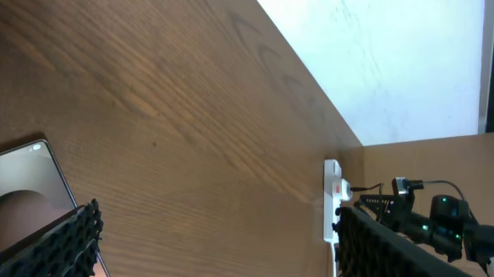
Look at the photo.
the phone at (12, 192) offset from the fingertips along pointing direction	84 mm
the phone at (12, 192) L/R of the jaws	Left
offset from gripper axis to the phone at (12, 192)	Left: 154 mm and down: 58 mm
